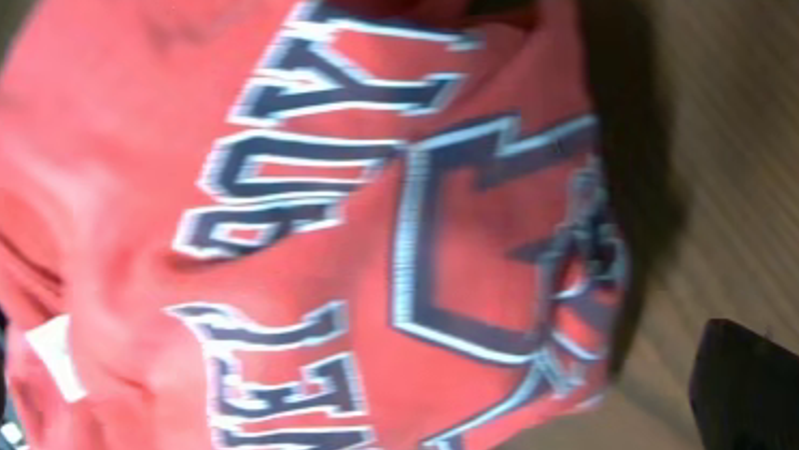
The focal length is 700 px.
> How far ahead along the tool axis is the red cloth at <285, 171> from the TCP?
The axial distance from the jaws to the red cloth at <285, 171> is 91 mm.
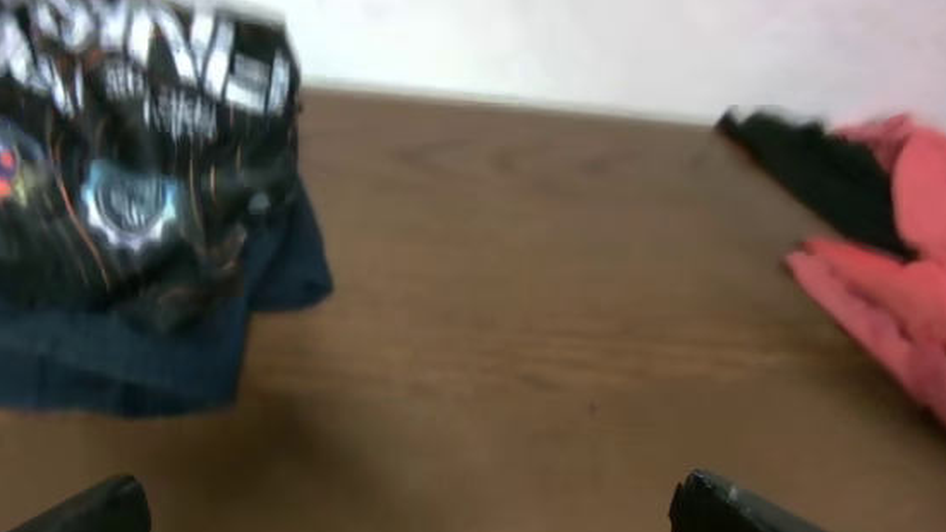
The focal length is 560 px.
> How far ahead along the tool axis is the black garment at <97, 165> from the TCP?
The axial distance from the jaws to the black garment at <97, 165> is 215 mm.
